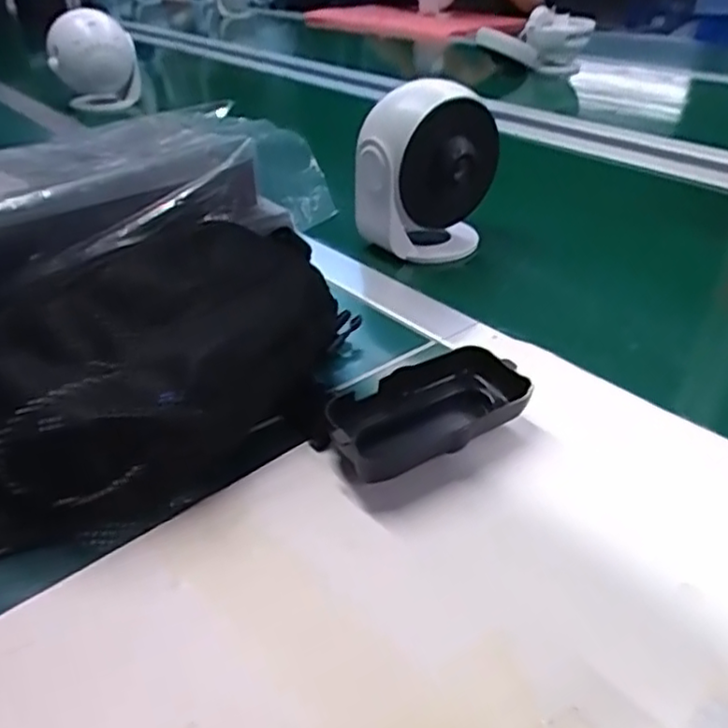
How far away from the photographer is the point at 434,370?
37.9 cm

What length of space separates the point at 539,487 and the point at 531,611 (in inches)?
2.87

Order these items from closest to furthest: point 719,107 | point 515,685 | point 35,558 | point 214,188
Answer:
1. point 515,685
2. point 35,558
3. point 214,188
4. point 719,107

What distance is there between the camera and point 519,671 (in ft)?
0.85

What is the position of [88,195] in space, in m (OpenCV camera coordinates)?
(-0.162, -0.099, 0.404)

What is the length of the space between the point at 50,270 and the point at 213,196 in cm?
12.1

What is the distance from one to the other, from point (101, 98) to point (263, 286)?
0.77 metres

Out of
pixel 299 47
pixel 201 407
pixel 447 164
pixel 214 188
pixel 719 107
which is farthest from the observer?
pixel 299 47

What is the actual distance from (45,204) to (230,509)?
214 mm

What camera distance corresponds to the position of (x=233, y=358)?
368 millimetres

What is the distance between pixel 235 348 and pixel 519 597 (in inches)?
7.50

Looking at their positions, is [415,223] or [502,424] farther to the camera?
[415,223]

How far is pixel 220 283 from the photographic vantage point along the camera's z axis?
15.24 inches

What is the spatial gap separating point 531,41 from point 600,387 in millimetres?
977

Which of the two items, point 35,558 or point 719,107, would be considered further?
point 719,107

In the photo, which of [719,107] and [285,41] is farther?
[285,41]

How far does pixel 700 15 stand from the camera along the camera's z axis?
2076 millimetres

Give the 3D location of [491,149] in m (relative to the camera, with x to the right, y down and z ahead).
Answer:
(0.103, -0.173, 0.552)

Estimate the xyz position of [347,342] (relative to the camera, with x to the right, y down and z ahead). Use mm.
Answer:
(-11, -14, 450)

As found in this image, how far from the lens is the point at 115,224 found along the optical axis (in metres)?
0.42

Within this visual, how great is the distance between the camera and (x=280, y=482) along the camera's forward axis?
13.49 inches

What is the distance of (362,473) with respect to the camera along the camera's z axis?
1.091 ft

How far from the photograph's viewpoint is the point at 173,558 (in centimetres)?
30.1
